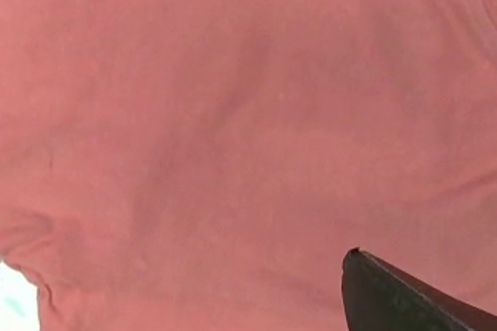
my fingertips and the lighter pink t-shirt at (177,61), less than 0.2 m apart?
yep
